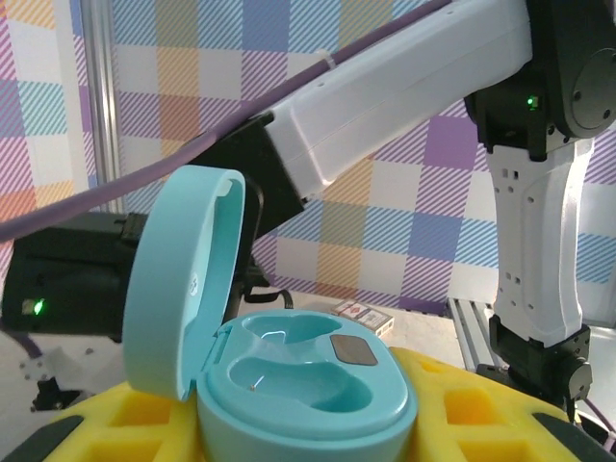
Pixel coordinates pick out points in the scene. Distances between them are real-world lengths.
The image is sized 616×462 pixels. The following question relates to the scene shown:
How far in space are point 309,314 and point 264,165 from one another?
0.382 feet

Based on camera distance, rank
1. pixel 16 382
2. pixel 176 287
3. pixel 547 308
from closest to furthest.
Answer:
pixel 176 287 → pixel 547 308 → pixel 16 382

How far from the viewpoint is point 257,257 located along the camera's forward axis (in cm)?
81.3

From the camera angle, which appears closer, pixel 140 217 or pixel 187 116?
pixel 140 217

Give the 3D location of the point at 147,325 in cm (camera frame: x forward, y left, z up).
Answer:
(5.6, 2.3, -1.4)

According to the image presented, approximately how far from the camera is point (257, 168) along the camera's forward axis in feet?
0.656

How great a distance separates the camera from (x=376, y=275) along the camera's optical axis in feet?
2.505

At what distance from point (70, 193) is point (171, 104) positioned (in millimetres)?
268

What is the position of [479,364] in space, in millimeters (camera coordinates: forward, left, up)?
(534, -252, -188)

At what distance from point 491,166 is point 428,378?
298 millimetres

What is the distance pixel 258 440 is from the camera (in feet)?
0.173

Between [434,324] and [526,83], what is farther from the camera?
[434,324]

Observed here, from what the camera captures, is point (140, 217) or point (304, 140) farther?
point (140, 217)

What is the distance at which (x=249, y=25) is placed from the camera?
680mm

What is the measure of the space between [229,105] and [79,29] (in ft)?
1.031

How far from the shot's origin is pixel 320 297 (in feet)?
2.309

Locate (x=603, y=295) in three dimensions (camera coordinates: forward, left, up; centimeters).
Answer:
(66.9, -53.9, -11.2)

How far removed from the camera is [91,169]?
2.598 feet

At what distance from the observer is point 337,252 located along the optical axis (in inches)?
30.26

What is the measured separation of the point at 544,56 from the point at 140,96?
2.422ft

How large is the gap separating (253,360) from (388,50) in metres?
0.202

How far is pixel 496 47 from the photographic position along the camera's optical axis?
0.755ft

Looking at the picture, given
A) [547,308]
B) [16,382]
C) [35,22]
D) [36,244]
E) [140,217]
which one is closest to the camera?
[36,244]
